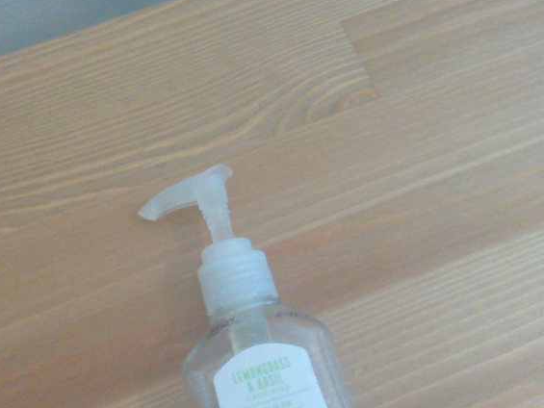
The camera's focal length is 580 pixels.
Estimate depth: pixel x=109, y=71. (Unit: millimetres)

Close to 272 mm.

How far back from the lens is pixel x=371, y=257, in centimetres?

Looks like 24.2 cm.

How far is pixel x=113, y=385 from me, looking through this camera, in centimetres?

It's roughly 22.3 cm from the lens.

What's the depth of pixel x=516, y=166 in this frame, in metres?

I'd estimate 0.257 m.

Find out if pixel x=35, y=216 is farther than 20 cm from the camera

Yep.

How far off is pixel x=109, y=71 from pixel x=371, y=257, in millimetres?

Approximately 147 mm.

